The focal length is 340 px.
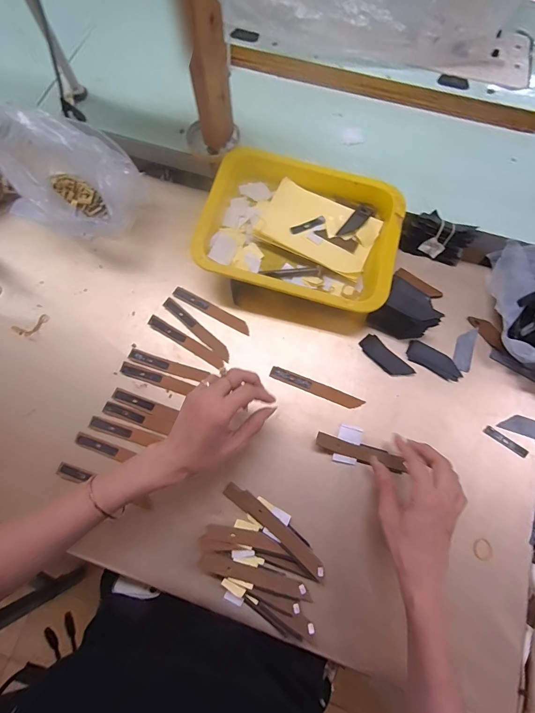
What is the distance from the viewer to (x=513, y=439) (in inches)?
16.79

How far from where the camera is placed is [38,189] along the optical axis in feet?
1.448

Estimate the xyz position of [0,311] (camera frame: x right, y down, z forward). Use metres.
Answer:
(-0.380, -0.064, 0.489)

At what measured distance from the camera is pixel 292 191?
1.632 feet

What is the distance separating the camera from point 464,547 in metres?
0.396

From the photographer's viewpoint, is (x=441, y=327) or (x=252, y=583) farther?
(x=441, y=327)

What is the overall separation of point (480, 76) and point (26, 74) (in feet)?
3.483

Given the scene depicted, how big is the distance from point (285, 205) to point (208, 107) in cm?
15.7

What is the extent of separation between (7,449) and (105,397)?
0.129 metres

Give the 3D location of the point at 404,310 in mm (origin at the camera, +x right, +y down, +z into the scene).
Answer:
(170, -57, 425)

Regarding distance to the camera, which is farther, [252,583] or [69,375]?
[69,375]

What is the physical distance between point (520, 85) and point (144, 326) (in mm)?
666

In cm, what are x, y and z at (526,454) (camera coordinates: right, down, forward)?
(31.6, 11.9, 42.0)

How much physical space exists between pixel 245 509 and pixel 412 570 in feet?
0.601

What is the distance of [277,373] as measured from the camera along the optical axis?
457 millimetres

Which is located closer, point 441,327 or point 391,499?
point 391,499

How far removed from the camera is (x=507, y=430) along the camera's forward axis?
0.431 metres

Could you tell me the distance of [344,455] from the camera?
1.363ft

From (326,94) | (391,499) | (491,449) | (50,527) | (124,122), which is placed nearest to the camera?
(50,527)

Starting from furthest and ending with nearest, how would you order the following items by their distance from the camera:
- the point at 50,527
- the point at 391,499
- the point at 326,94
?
the point at 326,94
the point at 391,499
the point at 50,527

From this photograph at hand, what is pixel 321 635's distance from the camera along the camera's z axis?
0.365m

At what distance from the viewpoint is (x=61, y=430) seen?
1.421ft

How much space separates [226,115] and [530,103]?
446 mm
